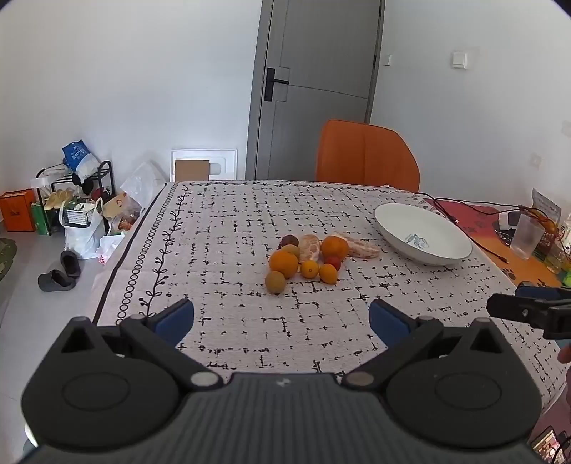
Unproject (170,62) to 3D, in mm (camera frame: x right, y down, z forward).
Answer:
(-741, -1159, 1352)

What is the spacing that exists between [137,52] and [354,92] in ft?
5.13

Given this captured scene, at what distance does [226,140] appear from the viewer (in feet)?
5.65

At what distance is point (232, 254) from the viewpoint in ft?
1.23

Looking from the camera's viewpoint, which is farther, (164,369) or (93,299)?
(93,299)

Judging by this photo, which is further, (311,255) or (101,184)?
(101,184)

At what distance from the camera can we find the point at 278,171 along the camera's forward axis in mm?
1894

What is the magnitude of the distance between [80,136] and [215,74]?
110.4 centimetres

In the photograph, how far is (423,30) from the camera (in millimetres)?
1039

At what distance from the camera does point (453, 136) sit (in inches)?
41.51

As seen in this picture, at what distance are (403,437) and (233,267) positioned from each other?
32.9 cm

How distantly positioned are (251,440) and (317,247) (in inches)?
13.78

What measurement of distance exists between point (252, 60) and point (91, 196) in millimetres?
1471

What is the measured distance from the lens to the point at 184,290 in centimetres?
30.4

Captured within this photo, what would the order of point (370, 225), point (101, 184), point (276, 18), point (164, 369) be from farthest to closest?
point (101, 184)
point (276, 18)
point (370, 225)
point (164, 369)

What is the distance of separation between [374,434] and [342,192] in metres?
0.65

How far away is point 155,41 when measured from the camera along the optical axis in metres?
1.24

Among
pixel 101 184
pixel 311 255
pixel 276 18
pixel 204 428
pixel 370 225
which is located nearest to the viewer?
pixel 204 428

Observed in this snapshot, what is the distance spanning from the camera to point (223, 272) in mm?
343

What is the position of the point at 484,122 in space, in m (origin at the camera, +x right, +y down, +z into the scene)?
(0.892, -0.512, 0.843)

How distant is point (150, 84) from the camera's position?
1395 mm

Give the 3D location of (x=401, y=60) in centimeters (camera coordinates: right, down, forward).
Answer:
(77.0, -115.9, 131.9)

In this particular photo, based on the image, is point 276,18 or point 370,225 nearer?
point 370,225
